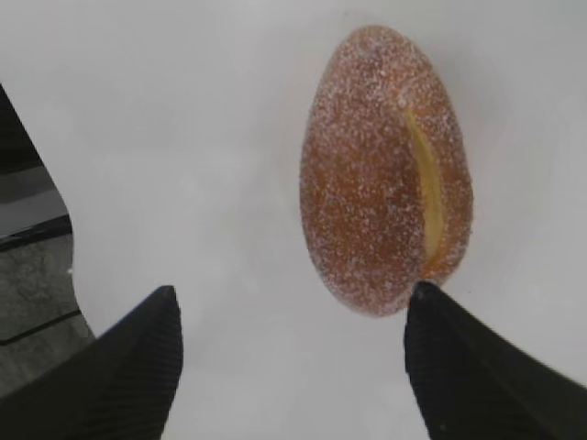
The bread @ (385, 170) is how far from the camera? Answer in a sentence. Looking through the camera, the bread @ (385, 170) is about 146 millimeters away.
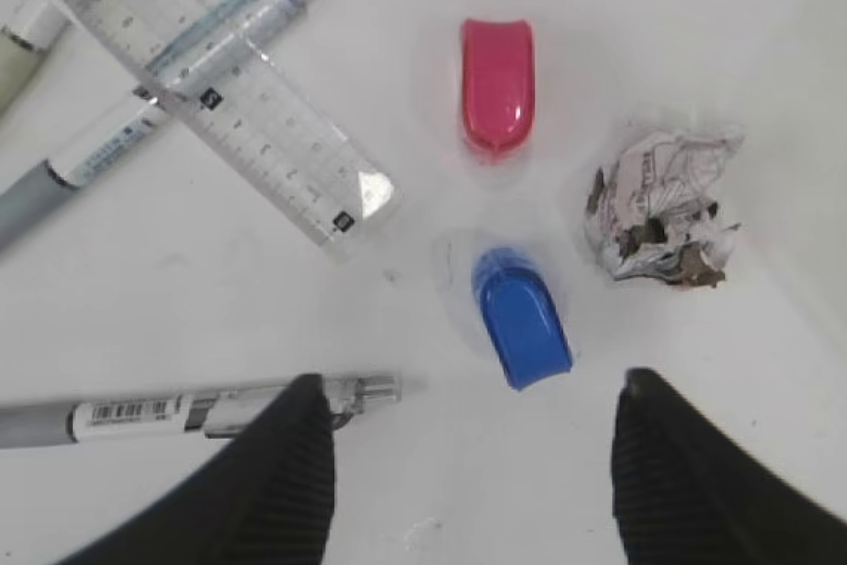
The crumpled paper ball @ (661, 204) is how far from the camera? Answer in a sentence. Looking through the camera, the crumpled paper ball @ (661, 204) is about 193 millimeters away.
